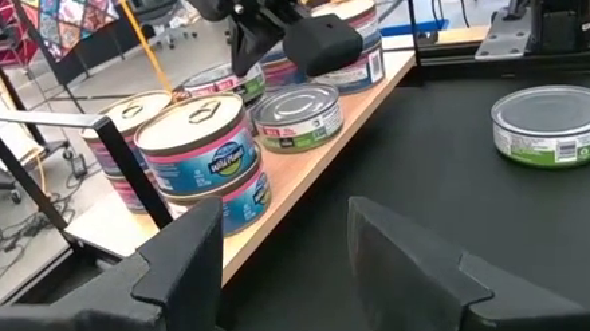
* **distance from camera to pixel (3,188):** 2.64 m
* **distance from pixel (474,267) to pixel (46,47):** 5.79 m
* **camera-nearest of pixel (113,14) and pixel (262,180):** pixel (262,180)
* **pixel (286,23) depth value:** 0.35 m
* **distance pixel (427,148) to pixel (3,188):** 3.00 m
